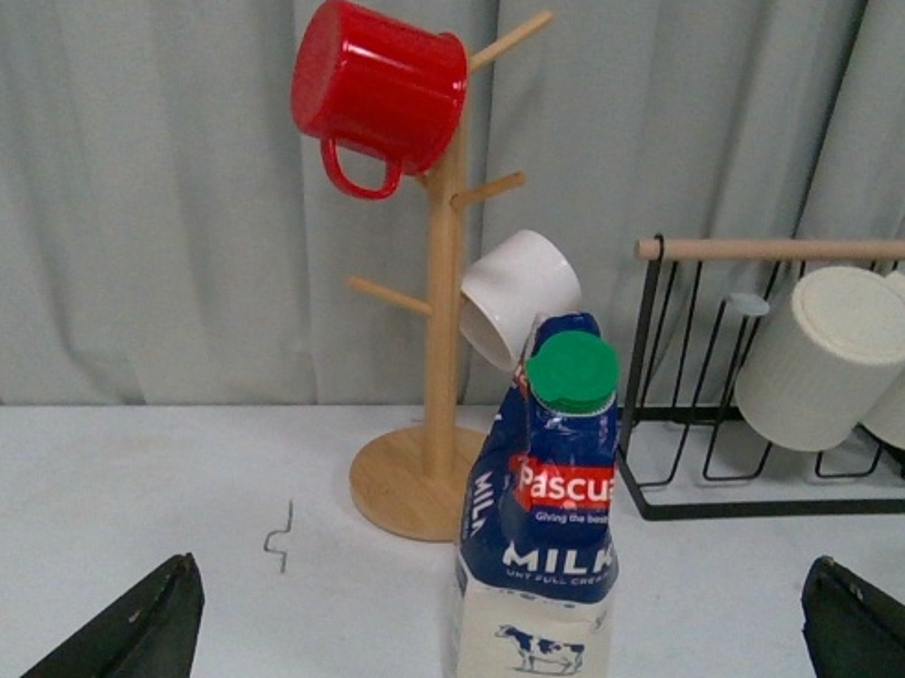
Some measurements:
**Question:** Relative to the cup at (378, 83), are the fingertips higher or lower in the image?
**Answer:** In the image, the fingertips appear lower than the cup at (378, 83).

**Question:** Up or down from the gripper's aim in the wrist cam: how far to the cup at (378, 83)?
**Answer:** Roughly 28 mm up.

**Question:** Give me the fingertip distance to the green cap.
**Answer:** About 169 mm.

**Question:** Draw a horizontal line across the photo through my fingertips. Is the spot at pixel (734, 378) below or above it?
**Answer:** In the photo, the spot at pixel (734, 378) is above the fingertips.

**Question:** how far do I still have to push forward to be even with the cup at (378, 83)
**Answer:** Roughly 302 mm ahead of the tips.

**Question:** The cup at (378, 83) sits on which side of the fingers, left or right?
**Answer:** That's left.

